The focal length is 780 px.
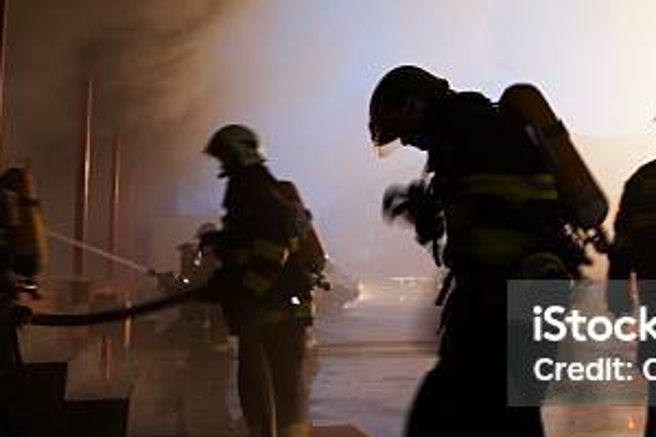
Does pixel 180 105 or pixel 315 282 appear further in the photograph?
pixel 180 105

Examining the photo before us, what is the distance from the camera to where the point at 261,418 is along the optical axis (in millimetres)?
4210

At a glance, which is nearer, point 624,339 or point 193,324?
point 624,339

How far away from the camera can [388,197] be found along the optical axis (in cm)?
243

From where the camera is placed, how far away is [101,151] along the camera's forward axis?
1755cm

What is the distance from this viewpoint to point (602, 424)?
7292mm

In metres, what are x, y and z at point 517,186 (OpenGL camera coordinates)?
(0.53, 0.09, -2.13)

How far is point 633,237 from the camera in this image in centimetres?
307

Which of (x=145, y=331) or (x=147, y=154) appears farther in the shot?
(x=147, y=154)

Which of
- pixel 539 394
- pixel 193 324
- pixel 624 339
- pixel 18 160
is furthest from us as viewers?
pixel 18 160

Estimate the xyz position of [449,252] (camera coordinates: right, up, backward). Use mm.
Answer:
(352, -98, -2240)

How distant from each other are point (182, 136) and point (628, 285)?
52.4ft

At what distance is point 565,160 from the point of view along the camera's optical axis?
7.43 feet

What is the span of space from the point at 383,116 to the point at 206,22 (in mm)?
10405

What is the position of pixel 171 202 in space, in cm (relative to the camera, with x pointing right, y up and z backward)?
(-468, 51, -2405)

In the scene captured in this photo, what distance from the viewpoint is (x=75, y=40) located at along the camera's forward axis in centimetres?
1126

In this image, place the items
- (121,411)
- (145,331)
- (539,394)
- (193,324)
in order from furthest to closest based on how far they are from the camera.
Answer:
(145,331) > (193,324) > (121,411) > (539,394)

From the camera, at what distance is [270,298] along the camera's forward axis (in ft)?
14.6

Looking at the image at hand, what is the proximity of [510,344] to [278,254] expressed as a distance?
222 cm

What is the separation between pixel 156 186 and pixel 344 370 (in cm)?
1154

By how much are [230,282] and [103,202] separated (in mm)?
15937

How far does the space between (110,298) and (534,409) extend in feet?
34.0

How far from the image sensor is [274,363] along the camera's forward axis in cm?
460
